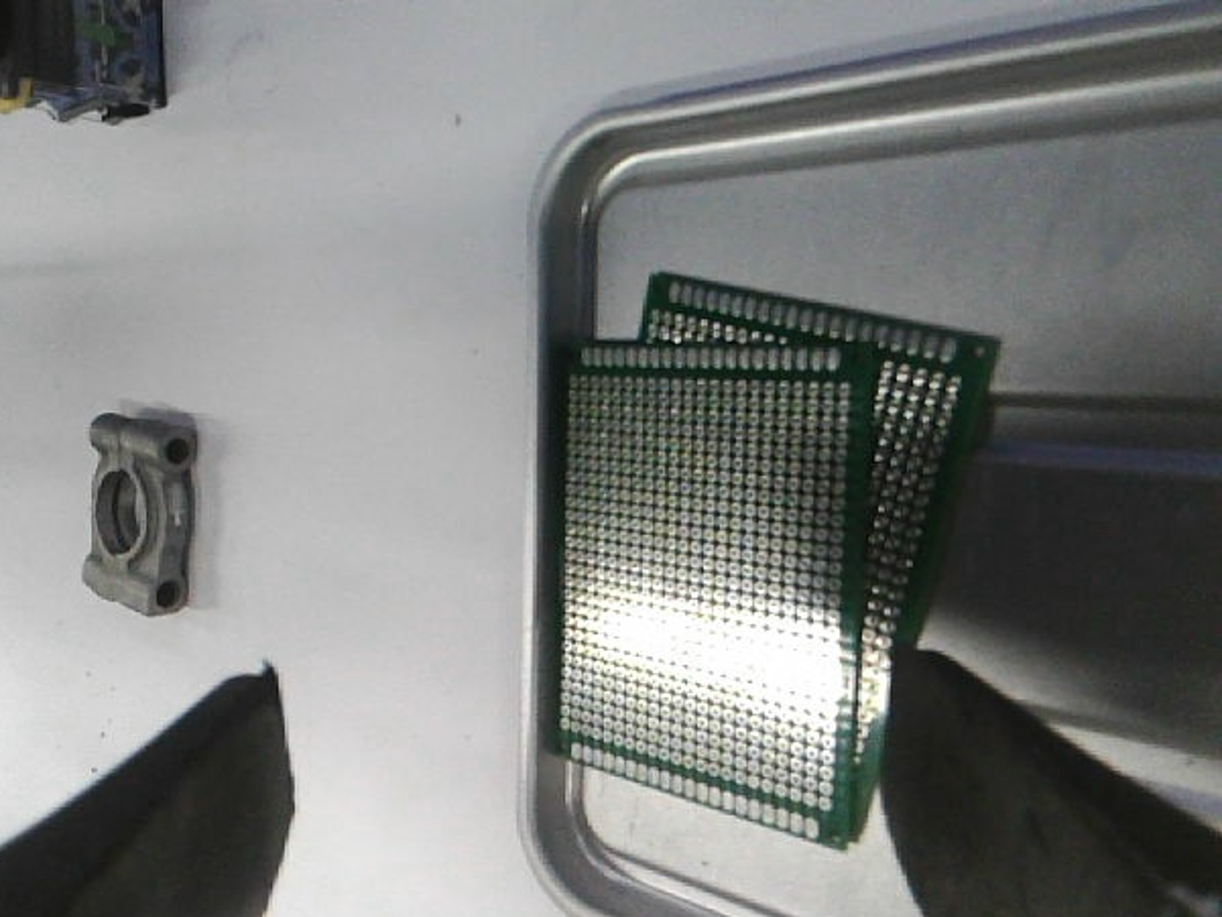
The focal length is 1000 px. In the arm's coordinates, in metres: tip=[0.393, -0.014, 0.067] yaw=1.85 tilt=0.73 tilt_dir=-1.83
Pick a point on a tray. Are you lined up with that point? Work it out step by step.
Tray: at (775, 110)
Going straight down, the gripper lands at: (810, 655)
Offset right in the image: about -0.001 m
Offset up in the image: about 0.088 m
Image right, in the arm's axes = (cos(yaw), sin(yaw)) = (cos(1.85), sin(1.85)) = (-0.276, 0.961)
Image up, in the arm's axes = (-sin(yaw), cos(yaw)) = (-0.961, -0.276)
Move = offset right * image right + offset up * image up = -0.001 * (-0.276, 0.961) + 0.088 * (-0.961, -0.276) = (-0.084, -0.025) m
Target = tip + move = (0.393, -0.014) + (-0.084, -0.025) = (0.309, -0.039) m
Distance to move = sqrt((-0.084)^2 + (-0.025)^2) = 0.088 m
Lined up (within 0.02 m)? 0.088 >= 0.02, so no
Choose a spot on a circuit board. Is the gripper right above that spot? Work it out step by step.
Circuit board: at (726, 580)
Going straight down, the gripper lands at: (810, 655)
Offset right in the image: about -0.014 m
Offset up in the image: about 0.011 m
Image right, in the arm's axes = (cos(yaw), sin(yaw)) = (cos(1.85), sin(1.85)) = (-0.276, 0.961)
Image up, in the arm's axes = (-sin(yaw), cos(yaw)) = (-0.961, -0.276)
Move = offset right * image right + offset up * image up = -0.014 * (-0.276, 0.961) + 0.011 * (-0.961, -0.276) = (-0.007, -0.016) m
Target = tip + move = (0.393, -0.014) + (-0.007, -0.016) = (0.386, -0.030) m
Distance to move = sqrt((-0.007)^2 + (-0.016)^2) = 0.017 m
Lined up (within 0.02 m)? 0.017 < 0.02, so yes
